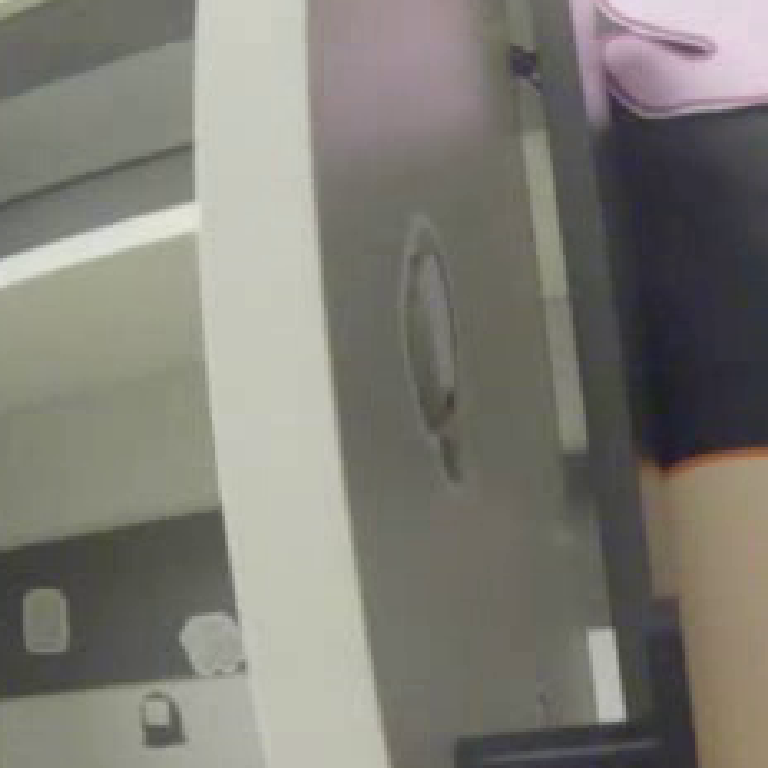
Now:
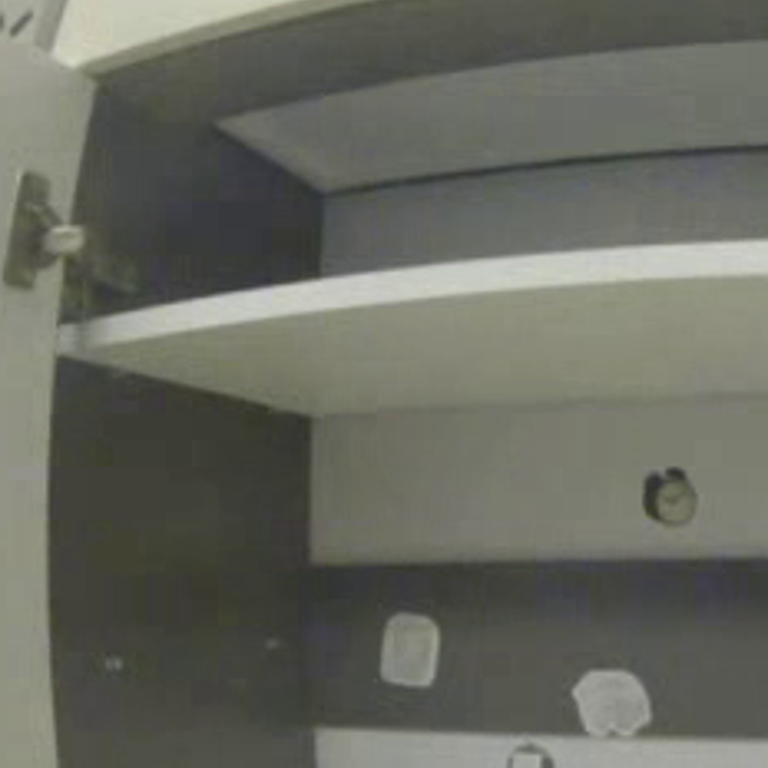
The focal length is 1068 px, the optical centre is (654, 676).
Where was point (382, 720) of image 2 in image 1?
[34, 687]
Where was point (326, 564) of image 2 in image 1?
out of view
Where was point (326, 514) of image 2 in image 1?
out of view
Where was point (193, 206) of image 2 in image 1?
out of view
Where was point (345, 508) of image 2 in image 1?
out of view
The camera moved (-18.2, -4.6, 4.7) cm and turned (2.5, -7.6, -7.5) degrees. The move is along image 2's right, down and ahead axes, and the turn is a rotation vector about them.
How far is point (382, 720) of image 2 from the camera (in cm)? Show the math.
Match in image 1: (34, 687)
Lens distortion: too large to triangulate
Depth ≈ 73.2 cm
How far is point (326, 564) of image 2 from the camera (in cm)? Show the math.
Match in image 1: out of view, so can't triangulate
Depth ≈ 72.6 cm
